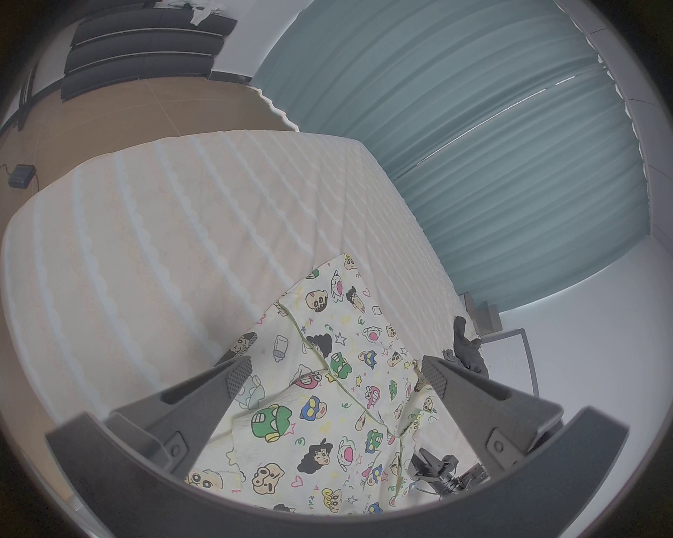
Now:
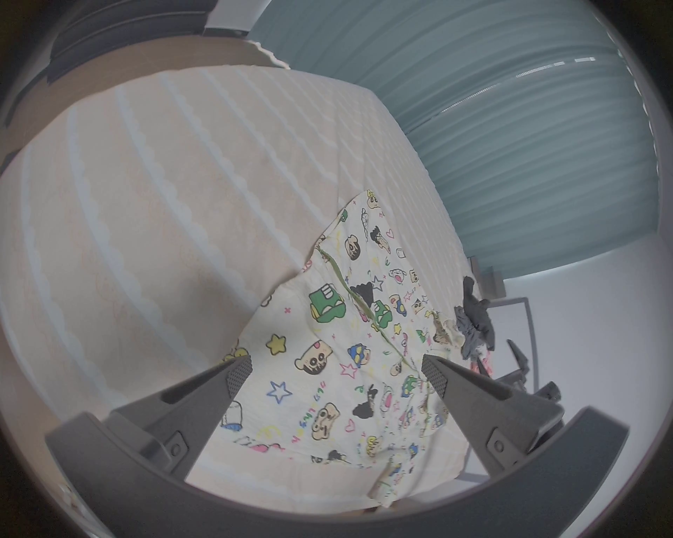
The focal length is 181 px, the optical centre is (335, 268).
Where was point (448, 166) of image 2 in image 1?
[436, 208]
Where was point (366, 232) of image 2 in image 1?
[337, 291]
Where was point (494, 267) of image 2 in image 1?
[489, 301]
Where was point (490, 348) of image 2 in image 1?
hidden
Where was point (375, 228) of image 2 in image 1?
[351, 288]
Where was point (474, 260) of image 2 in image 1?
[468, 296]
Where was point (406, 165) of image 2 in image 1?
[391, 215]
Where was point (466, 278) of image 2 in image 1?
[457, 319]
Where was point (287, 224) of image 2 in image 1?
[262, 298]
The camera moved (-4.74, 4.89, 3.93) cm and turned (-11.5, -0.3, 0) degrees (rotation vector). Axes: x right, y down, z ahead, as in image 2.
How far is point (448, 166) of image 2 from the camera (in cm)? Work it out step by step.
In image 1: (436, 208)
Lens distortion: too large to triangulate
Depth by eye ≈ 110.3 cm
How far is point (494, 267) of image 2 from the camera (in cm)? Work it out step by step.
In image 1: (489, 301)
Lens distortion: too large to triangulate
Depth by eye ≈ 152.4 cm
